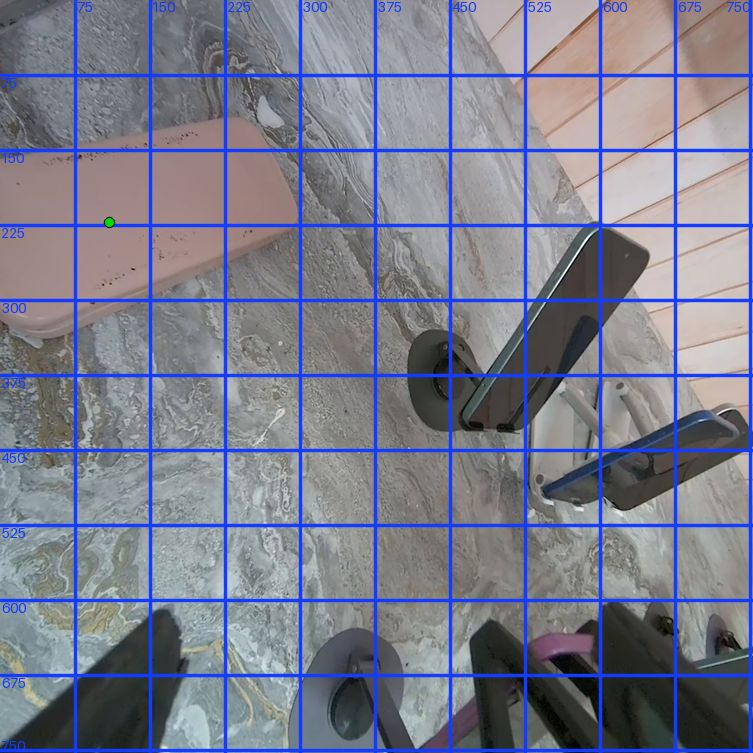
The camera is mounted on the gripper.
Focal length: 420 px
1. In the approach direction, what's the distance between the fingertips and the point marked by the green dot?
16.1 cm
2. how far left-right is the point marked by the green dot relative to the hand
Left 13.4 cm
